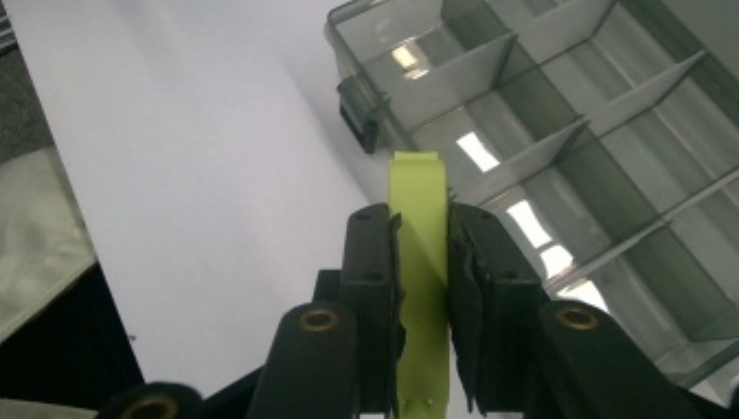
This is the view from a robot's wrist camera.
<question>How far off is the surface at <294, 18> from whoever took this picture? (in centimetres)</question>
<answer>25.8</answer>
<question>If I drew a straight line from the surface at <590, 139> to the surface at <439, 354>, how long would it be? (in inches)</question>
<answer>5.3</answer>
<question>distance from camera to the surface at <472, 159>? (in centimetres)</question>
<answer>22.7</answer>
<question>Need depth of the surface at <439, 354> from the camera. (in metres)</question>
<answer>0.088</answer>
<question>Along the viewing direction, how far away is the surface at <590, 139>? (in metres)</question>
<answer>0.187</answer>
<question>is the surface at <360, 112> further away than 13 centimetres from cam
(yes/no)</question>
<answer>Yes</answer>
